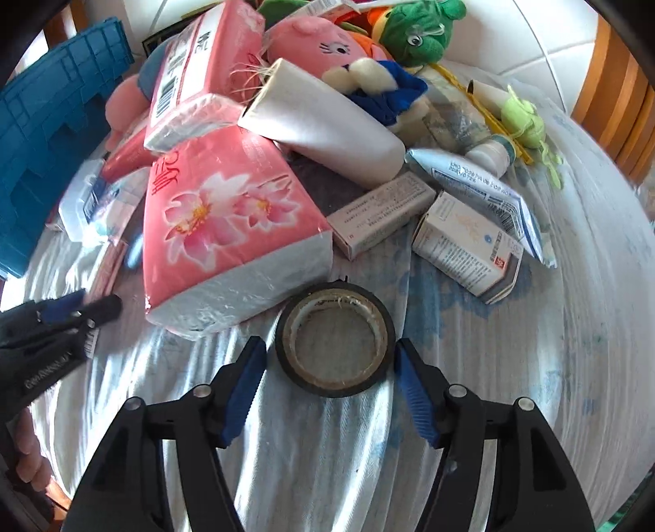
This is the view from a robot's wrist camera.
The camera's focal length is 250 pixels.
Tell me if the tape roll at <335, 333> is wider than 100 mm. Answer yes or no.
no
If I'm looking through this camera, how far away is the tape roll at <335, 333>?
12.0 cm
